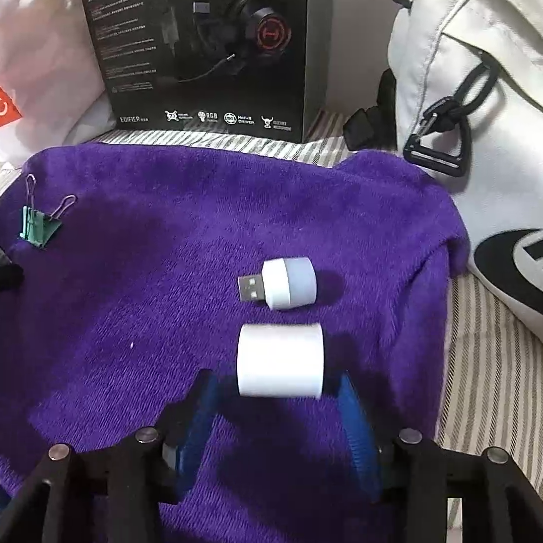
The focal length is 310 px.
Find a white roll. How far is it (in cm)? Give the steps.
Pixel: (278, 359)
Opposite edges: (237, 361), (323, 361)
Apparent size = 323 − 237 = 86 px
True size ≈ 3.2 cm
Distance from the camera = focal length × true size / apparent size = 310 × 3.2 / 86 = 11.5 cm
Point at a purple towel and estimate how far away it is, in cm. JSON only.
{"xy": [129, 303], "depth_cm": 15.2}
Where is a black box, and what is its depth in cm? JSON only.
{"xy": [198, 45], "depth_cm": 17.3}
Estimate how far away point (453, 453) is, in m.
0.07
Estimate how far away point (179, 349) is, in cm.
13.9
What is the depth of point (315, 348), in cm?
10.8
